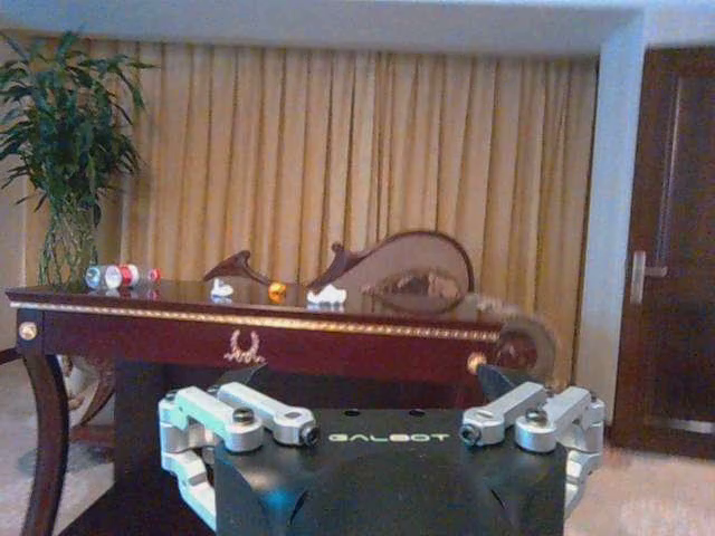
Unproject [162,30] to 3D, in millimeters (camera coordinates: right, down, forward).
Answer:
(-1274, -1609, 2894)

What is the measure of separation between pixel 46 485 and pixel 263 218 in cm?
224.4

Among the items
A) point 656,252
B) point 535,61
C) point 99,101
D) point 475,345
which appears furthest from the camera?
point 535,61

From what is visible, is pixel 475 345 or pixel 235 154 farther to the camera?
pixel 235 154

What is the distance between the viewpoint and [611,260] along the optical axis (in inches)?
93.67

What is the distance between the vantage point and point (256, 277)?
2.646 m

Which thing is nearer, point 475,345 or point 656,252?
point 475,345

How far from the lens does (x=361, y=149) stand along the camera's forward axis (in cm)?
308.2

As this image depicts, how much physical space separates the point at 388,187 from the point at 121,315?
2.362m

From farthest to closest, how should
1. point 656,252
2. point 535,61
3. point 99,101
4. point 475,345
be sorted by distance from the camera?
point 535,61, point 99,101, point 656,252, point 475,345

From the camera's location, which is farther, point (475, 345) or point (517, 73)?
point (517, 73)

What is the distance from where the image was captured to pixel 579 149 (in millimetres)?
3076

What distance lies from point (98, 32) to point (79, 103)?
0.700 meters

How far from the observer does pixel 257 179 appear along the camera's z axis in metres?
3.157

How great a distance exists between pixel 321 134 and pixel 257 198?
646 millimetres

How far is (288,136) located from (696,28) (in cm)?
239.7

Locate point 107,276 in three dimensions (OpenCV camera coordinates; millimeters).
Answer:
(-645, 14, 1141)

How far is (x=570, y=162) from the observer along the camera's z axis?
3.085 m

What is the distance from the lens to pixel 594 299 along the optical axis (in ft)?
8.377

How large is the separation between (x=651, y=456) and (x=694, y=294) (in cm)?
81.8

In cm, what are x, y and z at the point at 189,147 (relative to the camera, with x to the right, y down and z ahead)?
(-119.3, -89.9, 317.2)

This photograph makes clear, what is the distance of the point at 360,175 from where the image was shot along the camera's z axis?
3.090 metres

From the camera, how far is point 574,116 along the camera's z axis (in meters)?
3.071
